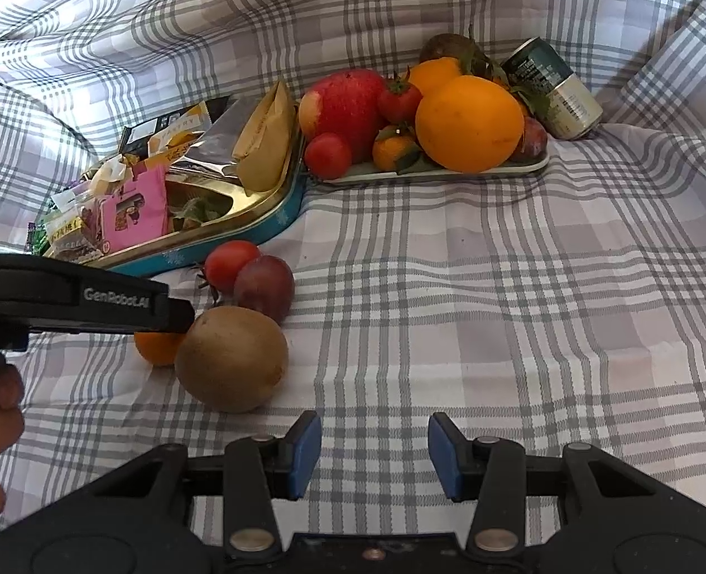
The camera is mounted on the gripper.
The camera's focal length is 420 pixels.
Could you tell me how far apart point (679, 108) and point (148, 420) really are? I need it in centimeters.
around 45 centimeters

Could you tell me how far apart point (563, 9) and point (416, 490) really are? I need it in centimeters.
around 39 centimeters

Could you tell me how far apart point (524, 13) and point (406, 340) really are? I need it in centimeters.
around 32 centimeters

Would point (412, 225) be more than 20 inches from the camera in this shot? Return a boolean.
false

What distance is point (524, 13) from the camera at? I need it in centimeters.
around 30 centimeters

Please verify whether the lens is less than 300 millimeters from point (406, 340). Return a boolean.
true

